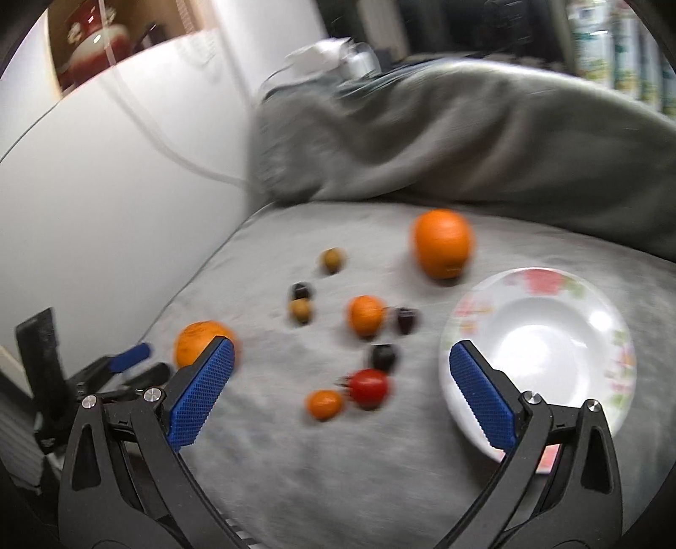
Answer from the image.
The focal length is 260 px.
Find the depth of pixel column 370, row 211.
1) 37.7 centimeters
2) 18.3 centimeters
1
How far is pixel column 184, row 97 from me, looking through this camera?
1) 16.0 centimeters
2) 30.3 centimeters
2
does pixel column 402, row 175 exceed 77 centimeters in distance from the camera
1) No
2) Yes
1
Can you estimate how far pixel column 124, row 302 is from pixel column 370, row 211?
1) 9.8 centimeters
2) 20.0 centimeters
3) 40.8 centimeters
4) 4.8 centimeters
3
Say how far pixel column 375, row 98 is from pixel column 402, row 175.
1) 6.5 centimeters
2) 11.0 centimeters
2
